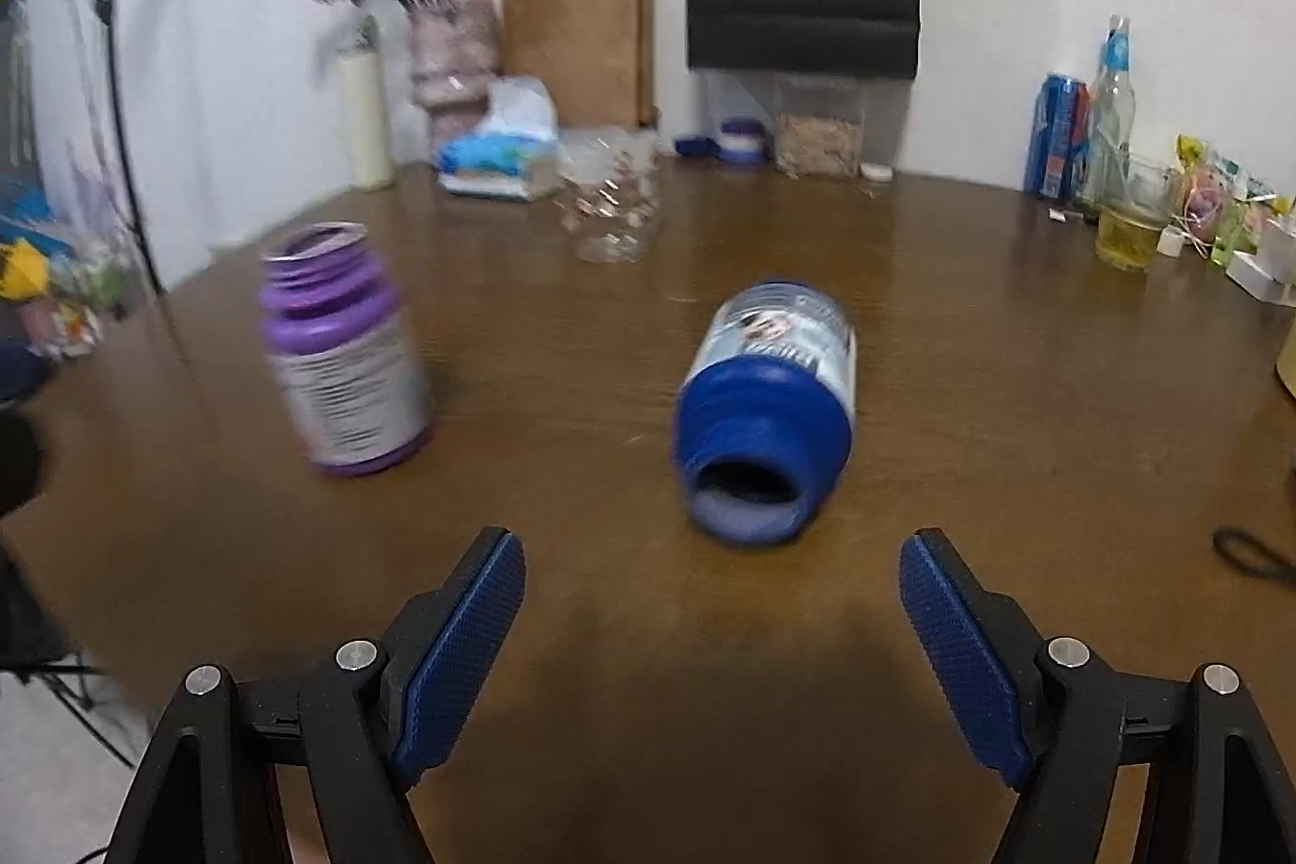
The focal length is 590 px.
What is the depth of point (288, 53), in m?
0.765
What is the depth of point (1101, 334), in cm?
34.9
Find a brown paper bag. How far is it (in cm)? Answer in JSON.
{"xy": [574, 21], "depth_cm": 63.7}
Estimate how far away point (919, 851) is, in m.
0.110
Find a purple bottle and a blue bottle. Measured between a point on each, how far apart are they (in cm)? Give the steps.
Purple bottle: at (334, 325), depth: about 19.3 cm
Blue bottle: at (767, 399), depth: about 18.5 cm
Gap across the image: about 16.4 cm
Depth gap = 19.3 - 18.5 = 0.8 cm
Total distance = sqrt(gap across the image^2 + depth gap^2) = sqrt(16.4^2 + 0.8^2) = 16.4 cm
